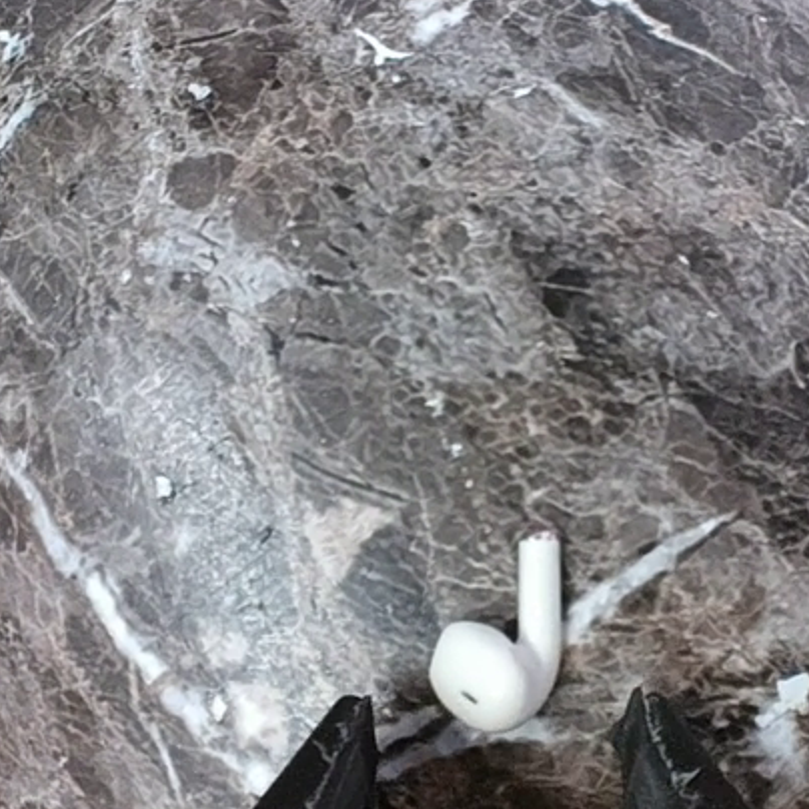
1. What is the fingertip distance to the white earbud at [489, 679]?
0.9 cm
